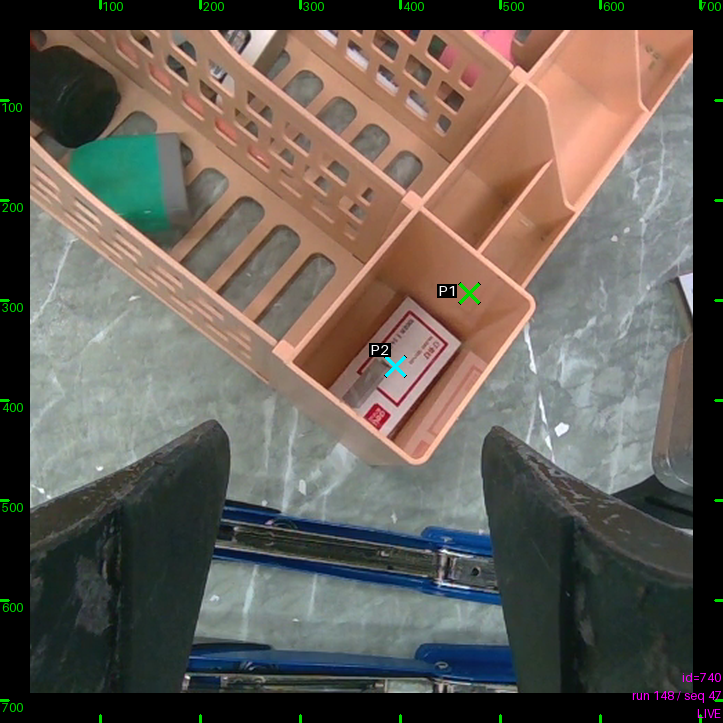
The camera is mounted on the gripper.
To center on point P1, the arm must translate right.
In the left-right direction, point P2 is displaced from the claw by 1.4 centimetres to the right.
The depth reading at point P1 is 26.8 centimetres.
